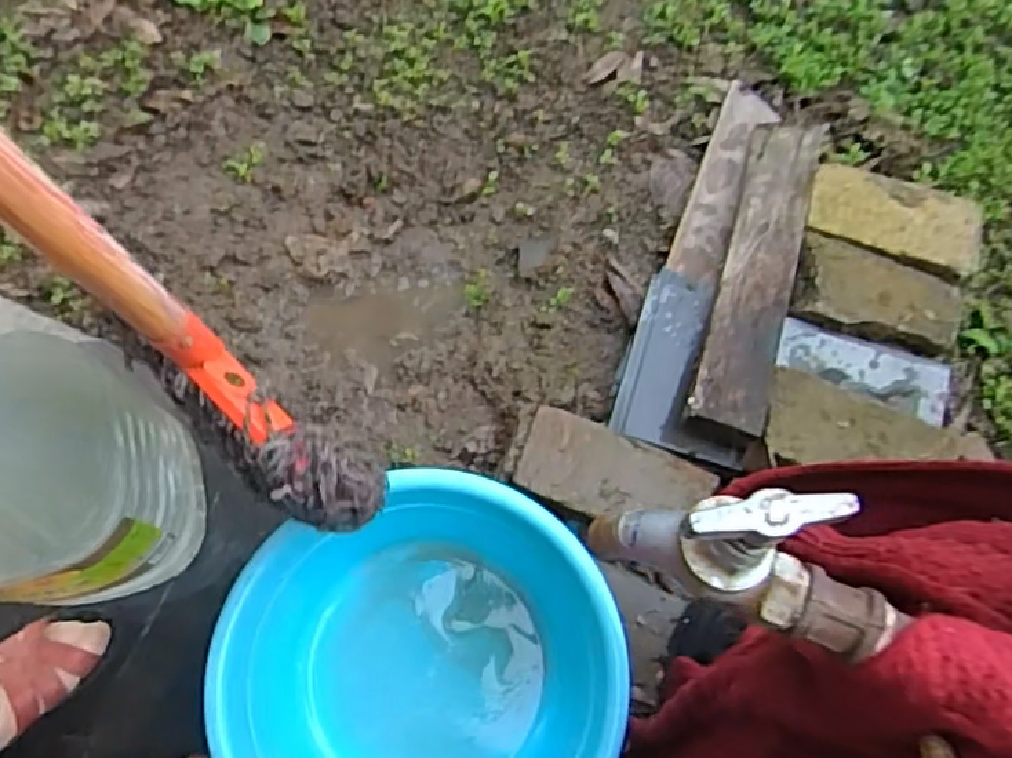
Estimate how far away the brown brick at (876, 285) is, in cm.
113.8
